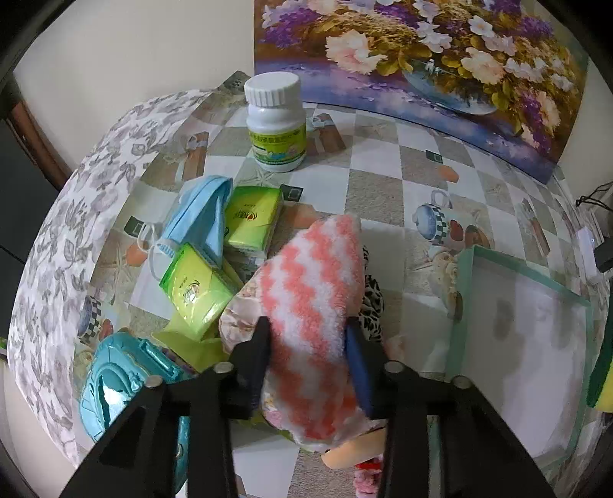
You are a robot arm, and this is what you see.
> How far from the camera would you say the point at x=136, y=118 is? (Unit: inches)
13.5 in
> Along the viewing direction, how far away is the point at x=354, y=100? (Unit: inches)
11.7 in
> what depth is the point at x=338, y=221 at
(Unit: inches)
5.3 in
